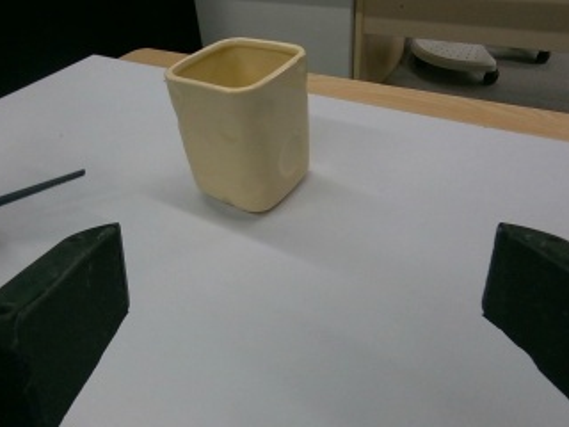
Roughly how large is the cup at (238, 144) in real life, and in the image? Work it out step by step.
True span: about 13.5 cm
Edges: (234, 38), (241, 208)
Span in the image = sqrt((241 - 234)^2 + (208 - 38)^2) = 170 px
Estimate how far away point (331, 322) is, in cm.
23.3
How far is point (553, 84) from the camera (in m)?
1.63
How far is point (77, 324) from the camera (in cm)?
7.0
